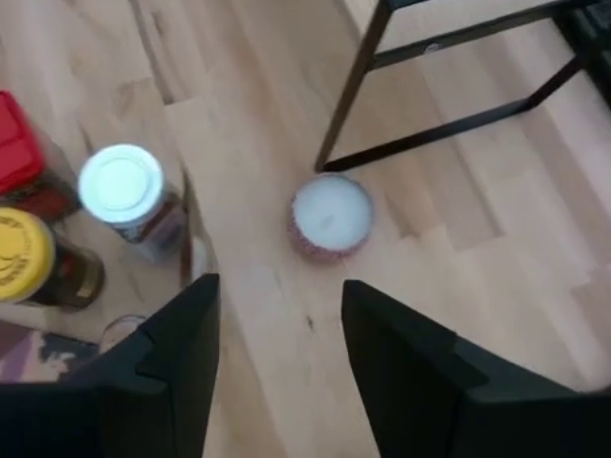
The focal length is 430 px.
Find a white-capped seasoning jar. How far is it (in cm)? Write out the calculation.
Location: (128, 197)
Edge pixels: (114, 228), (161, 169)
Apparent span = sqrt((161 - 114)**2 + (228 - 169)**2) = 75 px
Physical span ~ 4.0 cm
Distance = focal length * physical span / apparent span = 430 * 4.0 / 75 = 22.9 cm
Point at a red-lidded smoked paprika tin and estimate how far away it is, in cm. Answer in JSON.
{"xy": [12, 177], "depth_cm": 25.7}
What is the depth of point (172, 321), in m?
0.078
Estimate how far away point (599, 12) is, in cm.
36.3
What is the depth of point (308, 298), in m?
0.320
